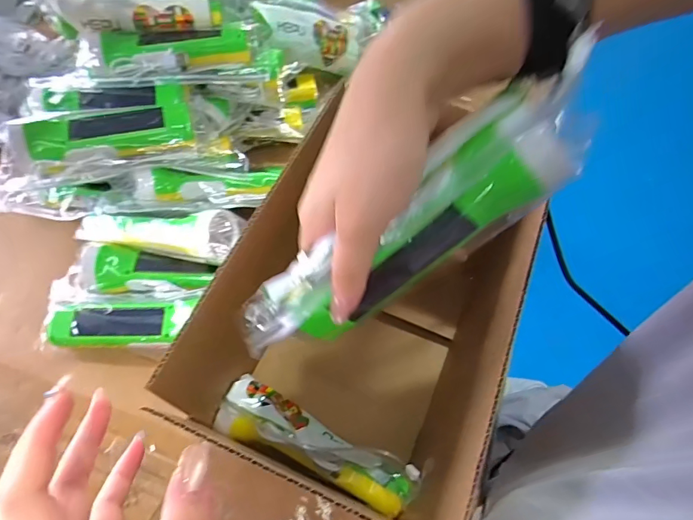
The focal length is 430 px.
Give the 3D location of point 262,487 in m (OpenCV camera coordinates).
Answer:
(-0.076, 0.208, 0.378)

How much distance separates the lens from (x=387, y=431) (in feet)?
1.27

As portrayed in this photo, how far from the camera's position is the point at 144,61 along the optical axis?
46.6 centimetres

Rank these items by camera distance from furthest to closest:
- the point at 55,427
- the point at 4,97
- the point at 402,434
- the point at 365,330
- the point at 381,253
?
the point at 4,97
the point at 365,330
the point at 402,434
the point at 381,253
the point at 55,427

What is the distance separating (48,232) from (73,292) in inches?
4.71

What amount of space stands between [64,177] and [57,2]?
0.616ft

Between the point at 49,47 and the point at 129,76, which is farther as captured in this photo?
the point at 49,47

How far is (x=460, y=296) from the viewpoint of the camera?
47.7cm

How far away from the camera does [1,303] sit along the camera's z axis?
0.46 metres

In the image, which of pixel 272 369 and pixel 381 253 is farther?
pixel 272 369

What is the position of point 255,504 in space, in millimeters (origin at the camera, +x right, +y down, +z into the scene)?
(-81, 219, 370)

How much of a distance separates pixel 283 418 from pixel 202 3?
17.20 inches

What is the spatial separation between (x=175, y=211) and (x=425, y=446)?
13.17 inches

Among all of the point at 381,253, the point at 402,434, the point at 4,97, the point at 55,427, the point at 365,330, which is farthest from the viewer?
the point at 4,97

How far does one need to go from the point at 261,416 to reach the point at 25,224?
39.6cm

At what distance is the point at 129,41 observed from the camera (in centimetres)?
48.4

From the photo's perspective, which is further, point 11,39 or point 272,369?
point 11,39

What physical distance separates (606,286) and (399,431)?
24.4 centimetres

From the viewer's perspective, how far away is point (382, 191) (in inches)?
7.80

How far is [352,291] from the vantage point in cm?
22.8

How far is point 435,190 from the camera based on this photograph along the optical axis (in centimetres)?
21.4

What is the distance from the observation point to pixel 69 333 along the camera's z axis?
408mm

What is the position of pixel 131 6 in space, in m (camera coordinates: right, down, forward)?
(-0.228, -0.265, 0.467)
